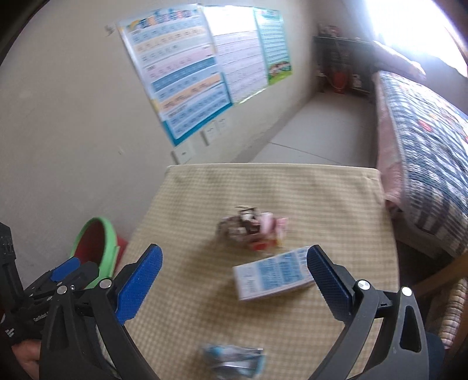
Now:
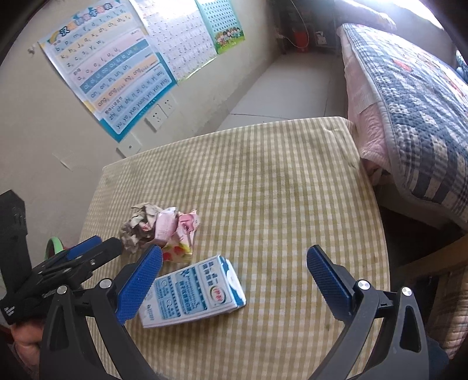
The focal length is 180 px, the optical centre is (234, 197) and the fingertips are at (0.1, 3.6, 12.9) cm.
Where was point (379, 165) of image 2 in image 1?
[396, 204]
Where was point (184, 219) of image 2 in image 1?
[280, 222]
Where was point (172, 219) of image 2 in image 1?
[271, 221]
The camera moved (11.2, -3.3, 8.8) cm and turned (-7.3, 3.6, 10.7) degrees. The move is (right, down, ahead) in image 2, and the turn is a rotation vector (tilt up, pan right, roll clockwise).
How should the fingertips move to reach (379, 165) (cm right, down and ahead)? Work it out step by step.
Match in image 1: (396, 204)
Lens distortion: too large to triangulate
Depth by eye: about 16.0 cm
Right of the camera: about 17.4 cm
Down from the camera: about -3.8 cm
From the fingertips = (right, down, depth) - fingertips = (17.4, -3.8, 16.0) - (0.1, 3.6, 12.9) = (17.3, -7.4, 3.1) cm
Between the fingers? no
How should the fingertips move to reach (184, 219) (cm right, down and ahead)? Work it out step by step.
Match in image 1: (280, 222)
Lens distortion: small
Corrected for the turn = (280, 222) rotated by (7.3, -3.6, -10.7) degrees = (270, 191)
Disparity in x = 270 - 184 = 86 px
Pixels from centre = 270 - 234 = 36 px
Depth = (focal length * move right - pixels from centre * move ahead) / disparity = (180 * 11.2 - 36 * 8.8) / 86 = (2016 - 316.8) / 86 = 1699.2 / 86 = 19.8 cm
Right of the camera: about -5.7 cm
Down from the camera: about 2.6 cm
From the fingertips = (right, down, depth) - fingertips = (-5.7, 2.6, 19.8) - (0.1, 3.6, 12.9) = (-5.8, -1.0, 6.9) cm
Between the fingers? no
